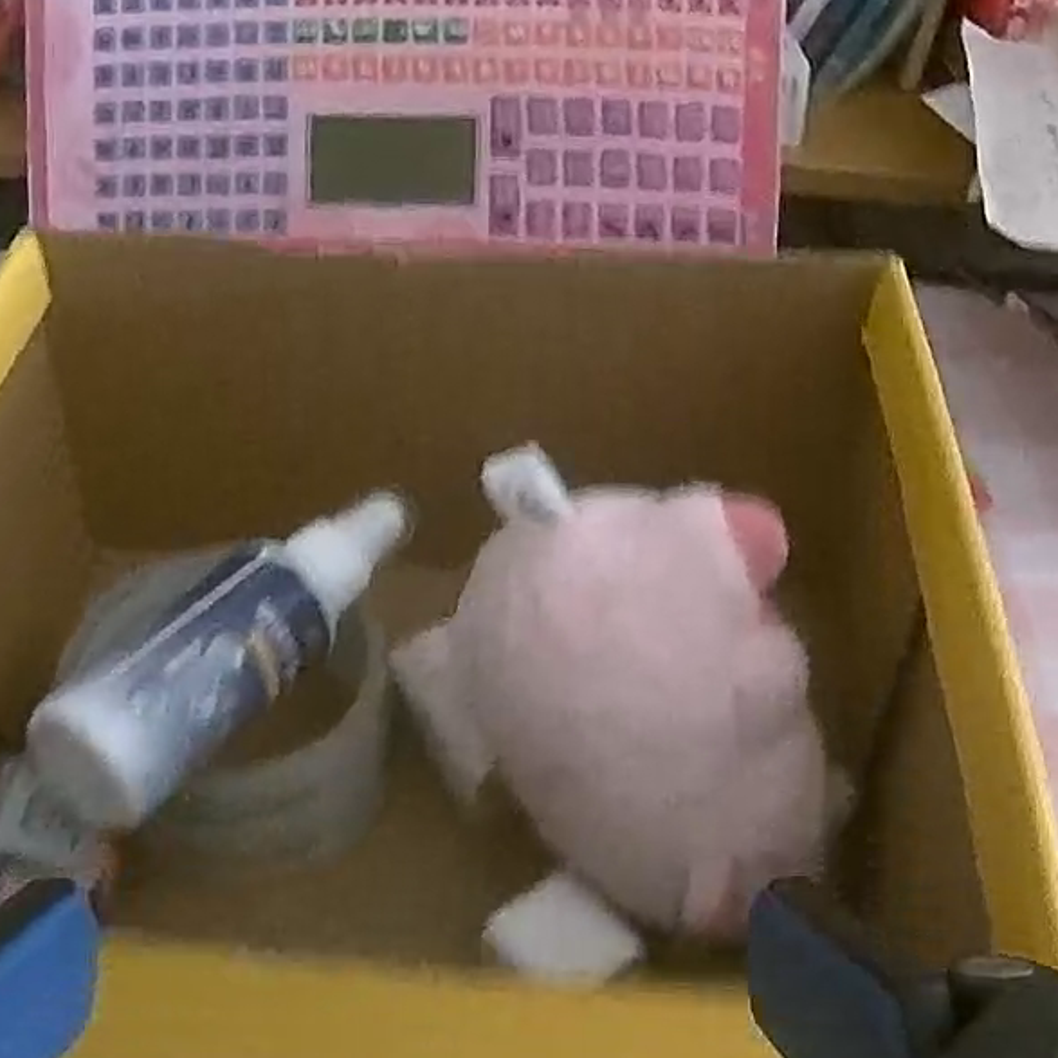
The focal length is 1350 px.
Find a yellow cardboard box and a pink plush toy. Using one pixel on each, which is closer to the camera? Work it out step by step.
Yellow cardboard box: at (303, 1044), depth ≈ 20.5 cm
Pink plush toy: at (615, 660), depth ≈ 27.0 cm
Depths: 20.5 < 27.0
Closer: yellow cardboard box
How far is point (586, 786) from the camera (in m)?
0.28
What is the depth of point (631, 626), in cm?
26.9
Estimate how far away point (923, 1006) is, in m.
0.09
